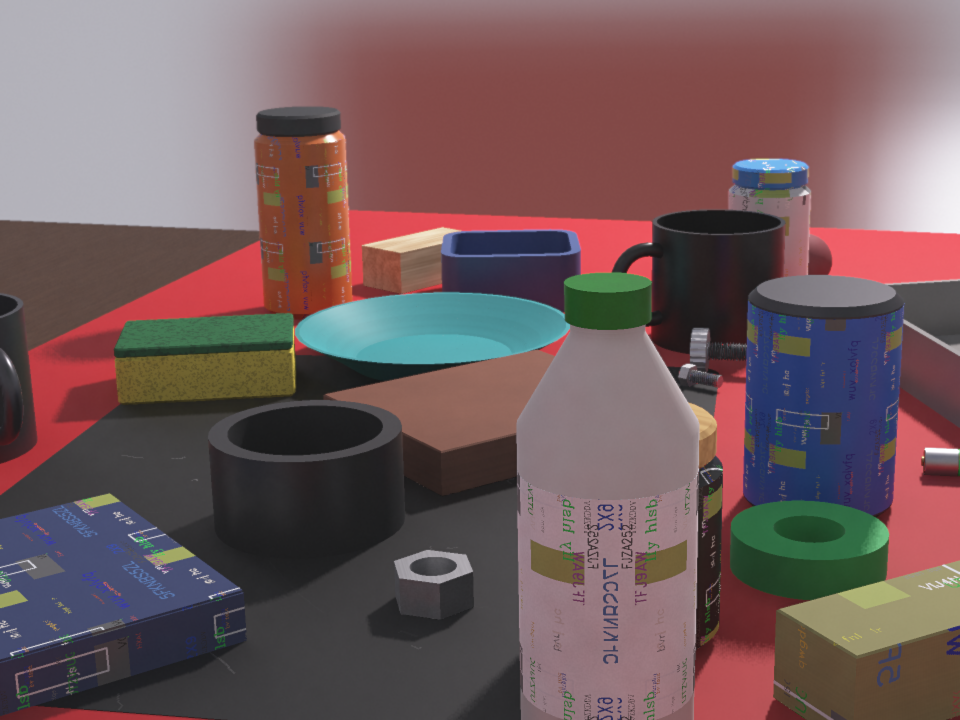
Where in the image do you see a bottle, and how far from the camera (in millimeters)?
(607, 519), 525 millimeters

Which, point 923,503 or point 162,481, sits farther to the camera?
point 162,481

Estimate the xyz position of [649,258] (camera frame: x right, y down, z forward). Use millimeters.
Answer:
(145, -87, 1337)

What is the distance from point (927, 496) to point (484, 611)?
0.258 m

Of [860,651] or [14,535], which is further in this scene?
[14,535]

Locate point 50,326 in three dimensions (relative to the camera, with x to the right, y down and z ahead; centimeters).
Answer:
(-127.8, -10.0, 463.9)

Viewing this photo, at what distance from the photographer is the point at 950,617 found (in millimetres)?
573

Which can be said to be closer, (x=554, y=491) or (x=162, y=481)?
(x=554, y=491)

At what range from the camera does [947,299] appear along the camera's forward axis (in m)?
1.064

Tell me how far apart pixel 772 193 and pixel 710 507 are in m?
0.571

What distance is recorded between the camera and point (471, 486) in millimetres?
812

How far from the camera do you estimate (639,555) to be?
529 millimetres

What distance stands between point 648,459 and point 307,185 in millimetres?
653

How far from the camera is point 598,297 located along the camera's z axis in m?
0.521

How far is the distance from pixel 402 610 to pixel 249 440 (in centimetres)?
15.9

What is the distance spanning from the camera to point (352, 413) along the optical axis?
79.4 cm

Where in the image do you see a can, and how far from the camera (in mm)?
(822, 391), 733 mm

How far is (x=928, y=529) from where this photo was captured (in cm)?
75.0

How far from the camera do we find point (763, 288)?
76.2 centimetres
